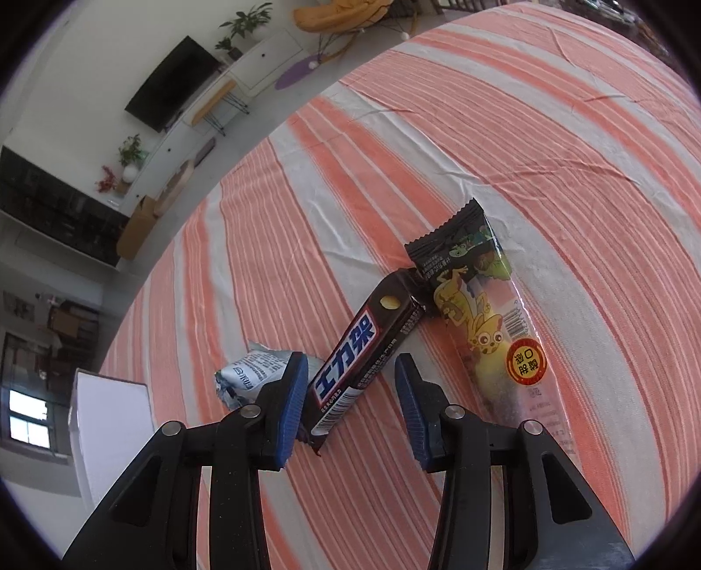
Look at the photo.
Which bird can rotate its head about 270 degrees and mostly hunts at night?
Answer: An owl
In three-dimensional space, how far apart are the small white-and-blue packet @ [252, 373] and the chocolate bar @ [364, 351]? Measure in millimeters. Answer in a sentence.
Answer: The small white-and-blue packet @ [252, 373] and the chocolate bar @ [364, 351] sit about 57 mm from each other.
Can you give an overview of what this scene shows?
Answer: A black gripper with blue fingertips reaches over a red-and-white striped cloth where three packaged snacks lie close together. Behind it is a bright room with a dark television, white cabinets and potted plants.
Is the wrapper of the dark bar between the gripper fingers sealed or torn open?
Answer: Sealed
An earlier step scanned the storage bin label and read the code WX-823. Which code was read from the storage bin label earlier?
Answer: The code read from the storage bin label was WX-823.
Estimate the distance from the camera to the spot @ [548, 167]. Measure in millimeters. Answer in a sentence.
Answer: Along the camera's viewing axis, the spot @ [548, 167] is 110 mm out.
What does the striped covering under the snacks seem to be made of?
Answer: It seems to be made of fabric.
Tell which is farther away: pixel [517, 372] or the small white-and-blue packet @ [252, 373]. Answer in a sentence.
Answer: Out of pixel [517, 372] and the small white-and-blue packet @ [252, 373], the one further from the camera is the small white-and-blue packet @ [252, 373].
